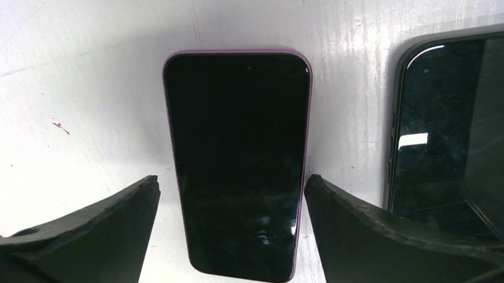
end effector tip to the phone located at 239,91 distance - 5 cm
